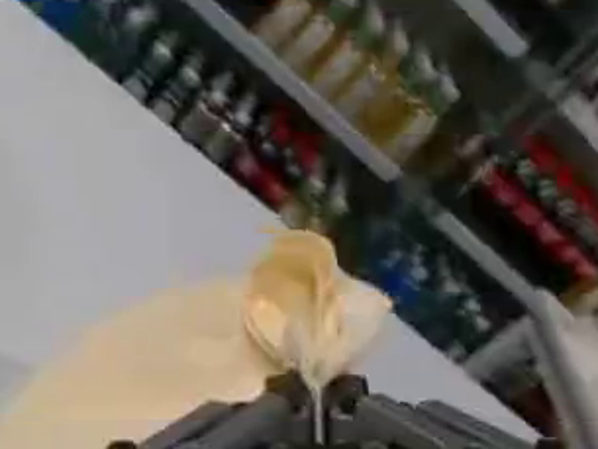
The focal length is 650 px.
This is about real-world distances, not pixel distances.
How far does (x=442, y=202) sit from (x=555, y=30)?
0.406 meters

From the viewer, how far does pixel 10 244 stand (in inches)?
14.17

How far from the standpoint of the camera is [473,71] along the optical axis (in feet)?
4.808

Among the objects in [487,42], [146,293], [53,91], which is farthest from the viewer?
[487,42]

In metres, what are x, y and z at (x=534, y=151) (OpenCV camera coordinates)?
(0.523, -0.162, 1.460)

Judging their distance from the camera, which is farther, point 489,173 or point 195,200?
point 489,173

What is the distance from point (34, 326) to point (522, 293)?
1317mm

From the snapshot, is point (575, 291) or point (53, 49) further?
point (575, 291)

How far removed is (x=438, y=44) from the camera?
5.399 ft

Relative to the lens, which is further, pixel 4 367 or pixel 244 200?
pixel 244 200

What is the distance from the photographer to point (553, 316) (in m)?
1.275

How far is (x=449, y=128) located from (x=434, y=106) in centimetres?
5.7

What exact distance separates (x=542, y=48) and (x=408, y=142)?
32.1 centimetres

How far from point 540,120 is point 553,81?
8.2 centimetres

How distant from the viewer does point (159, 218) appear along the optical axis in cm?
48.9

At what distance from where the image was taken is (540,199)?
4.874ft

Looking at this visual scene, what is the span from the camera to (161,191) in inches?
20.35

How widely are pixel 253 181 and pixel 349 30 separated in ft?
1.256

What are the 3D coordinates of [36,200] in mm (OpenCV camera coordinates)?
(-165, -15, 400)

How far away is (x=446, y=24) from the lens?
1.629 m

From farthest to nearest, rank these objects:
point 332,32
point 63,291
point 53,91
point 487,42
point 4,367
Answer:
point 487,42
point 332,32
point 53,91
point 63,291
point 4,367

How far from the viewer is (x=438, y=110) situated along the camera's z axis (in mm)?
1398

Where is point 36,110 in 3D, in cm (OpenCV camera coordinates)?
(-19.2, -8.3, 46.4)
